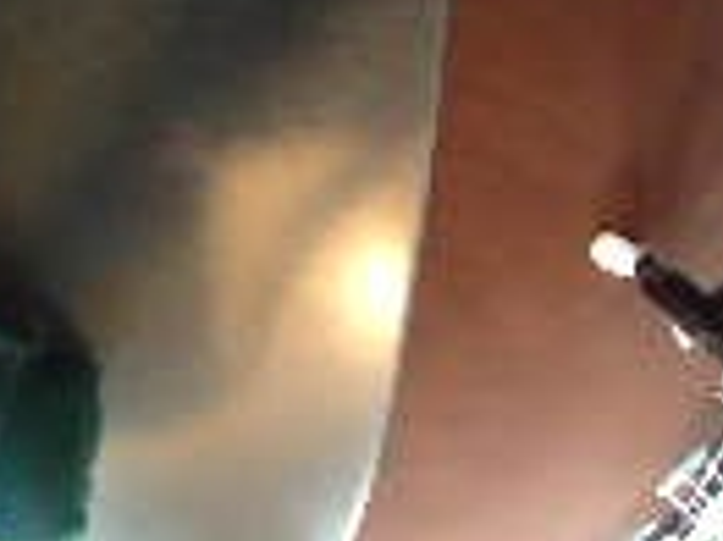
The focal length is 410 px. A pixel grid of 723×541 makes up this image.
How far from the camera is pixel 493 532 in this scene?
1888 mm

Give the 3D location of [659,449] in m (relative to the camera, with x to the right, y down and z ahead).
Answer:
(1.832, 1.200, 2.077)

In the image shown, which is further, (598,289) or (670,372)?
(670,372)

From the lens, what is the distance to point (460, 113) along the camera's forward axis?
80.4 cm

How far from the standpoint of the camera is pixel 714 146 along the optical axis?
0.995 meters

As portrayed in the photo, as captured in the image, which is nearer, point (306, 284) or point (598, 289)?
point (306, 284)

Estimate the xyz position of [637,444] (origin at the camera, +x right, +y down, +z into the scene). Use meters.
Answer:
(1.505, 1.026, 1.903)

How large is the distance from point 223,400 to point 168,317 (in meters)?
0.017

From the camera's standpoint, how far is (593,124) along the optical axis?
34.48 inches

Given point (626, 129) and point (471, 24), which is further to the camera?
point (626, 129)

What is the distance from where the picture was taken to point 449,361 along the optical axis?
1165 millimetres

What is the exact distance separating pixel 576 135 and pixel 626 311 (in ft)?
2.481

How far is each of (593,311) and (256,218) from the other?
1.411 m

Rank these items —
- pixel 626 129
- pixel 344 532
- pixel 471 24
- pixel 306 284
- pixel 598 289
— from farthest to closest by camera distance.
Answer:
pixel 598 289 → pixel 626 129 → pixel 471 24 → pixel 344 532 → pixel 306 284

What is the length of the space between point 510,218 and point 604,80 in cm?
42.0

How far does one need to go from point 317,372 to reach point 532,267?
109.8 centimetres

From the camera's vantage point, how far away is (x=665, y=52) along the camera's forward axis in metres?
0.807

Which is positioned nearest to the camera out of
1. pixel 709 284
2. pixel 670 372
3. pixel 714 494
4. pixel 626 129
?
pixel 626 129

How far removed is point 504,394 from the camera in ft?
4.306

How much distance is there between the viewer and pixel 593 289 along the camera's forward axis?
116.8cm

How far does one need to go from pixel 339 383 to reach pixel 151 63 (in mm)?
51

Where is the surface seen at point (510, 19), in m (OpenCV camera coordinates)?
(0.285, -0.518, 0.720)

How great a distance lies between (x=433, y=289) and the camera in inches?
40.30
